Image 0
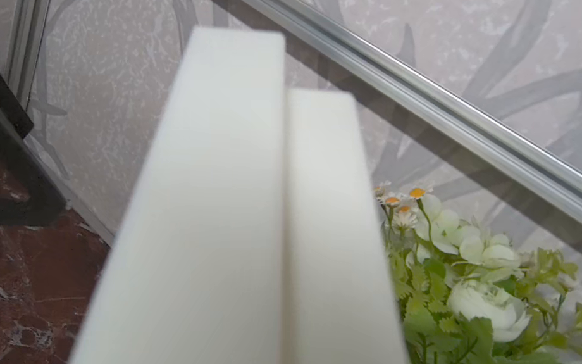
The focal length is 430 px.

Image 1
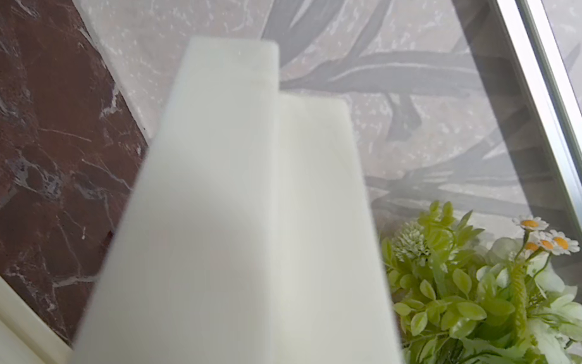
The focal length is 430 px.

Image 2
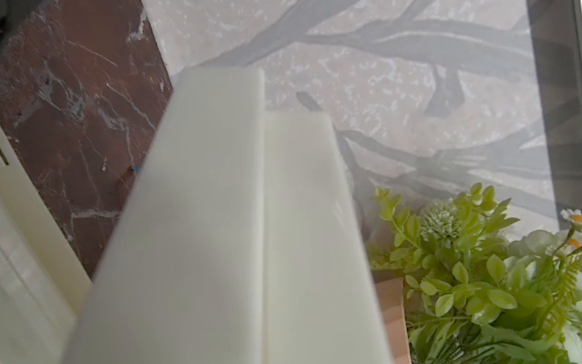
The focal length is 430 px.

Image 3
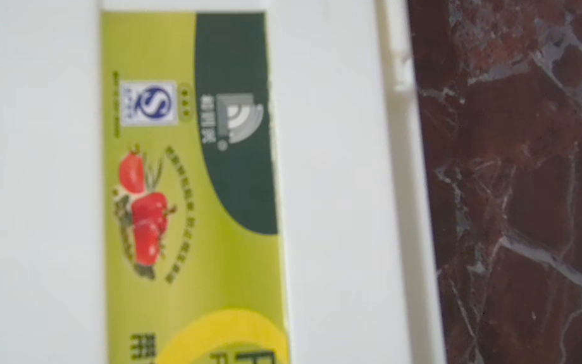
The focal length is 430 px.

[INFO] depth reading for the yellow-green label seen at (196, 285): 7.3 centimeters
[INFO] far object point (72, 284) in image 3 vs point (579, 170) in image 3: Point (579, 170) in image 3
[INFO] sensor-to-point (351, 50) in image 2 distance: 46.9 centimeters
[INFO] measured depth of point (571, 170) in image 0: 36.1 centimeters
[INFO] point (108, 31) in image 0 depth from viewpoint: 59.6 centimeters
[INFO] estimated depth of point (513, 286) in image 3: 19.2 centimeters
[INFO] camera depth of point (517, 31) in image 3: 21.6 centimeters
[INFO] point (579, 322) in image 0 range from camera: 34.7 centimeters
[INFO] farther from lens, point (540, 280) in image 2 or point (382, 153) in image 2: Point (382, 153) in image 2
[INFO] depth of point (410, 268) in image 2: 41.9 centimeters
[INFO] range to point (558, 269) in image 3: 19.8 centimeters
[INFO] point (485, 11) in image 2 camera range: 43.7 centimeters
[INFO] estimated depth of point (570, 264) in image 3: 19.9 centimeters
